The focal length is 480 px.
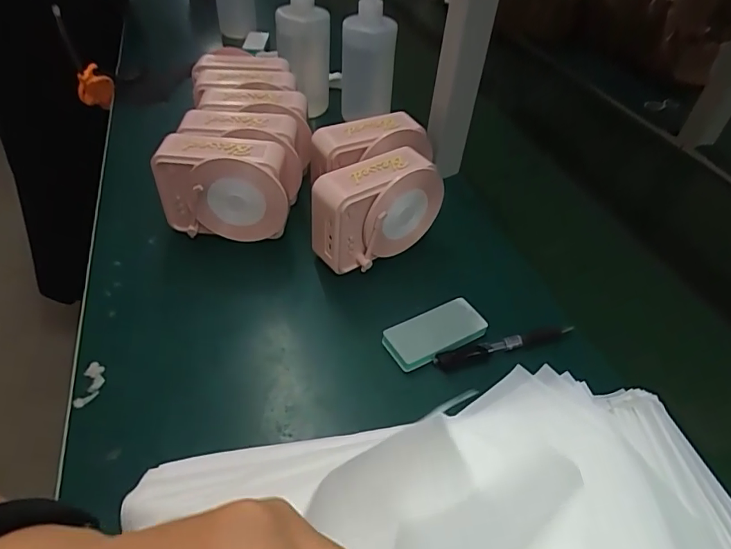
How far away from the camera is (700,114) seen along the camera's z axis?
732mm

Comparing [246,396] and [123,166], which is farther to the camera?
[123,166]

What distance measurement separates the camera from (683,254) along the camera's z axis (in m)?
0.774

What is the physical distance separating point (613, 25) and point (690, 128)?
1.435 feet

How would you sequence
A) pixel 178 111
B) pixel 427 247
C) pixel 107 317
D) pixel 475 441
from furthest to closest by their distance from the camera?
pixel 178 111, pixel 427 247, pixel 107 317, pixel 475 441

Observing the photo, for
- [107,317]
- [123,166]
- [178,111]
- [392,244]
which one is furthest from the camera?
[123,166]

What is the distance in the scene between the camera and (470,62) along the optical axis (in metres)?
0.535

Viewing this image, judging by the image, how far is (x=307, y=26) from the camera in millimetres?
673

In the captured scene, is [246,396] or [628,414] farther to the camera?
[246,396]

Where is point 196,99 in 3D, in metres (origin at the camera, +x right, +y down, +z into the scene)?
(-0.210, -0.217, 0.600)

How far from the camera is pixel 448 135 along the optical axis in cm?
60.6

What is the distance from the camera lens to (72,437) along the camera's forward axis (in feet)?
1.165

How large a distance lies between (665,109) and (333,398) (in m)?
0.813

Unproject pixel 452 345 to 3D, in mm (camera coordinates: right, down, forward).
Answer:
(77, 63, 430)

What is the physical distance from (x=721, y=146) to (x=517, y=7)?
0.511 metres

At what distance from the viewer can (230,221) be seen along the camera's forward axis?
510mm

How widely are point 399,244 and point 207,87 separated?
1.004ft

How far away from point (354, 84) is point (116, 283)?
20.01 inches

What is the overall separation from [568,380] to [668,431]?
0.237 feet

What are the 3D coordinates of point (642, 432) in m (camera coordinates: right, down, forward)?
(0.183, 0.104, 0.319)

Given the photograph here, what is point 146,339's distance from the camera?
17.54 inches

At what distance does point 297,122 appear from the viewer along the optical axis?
0.547m
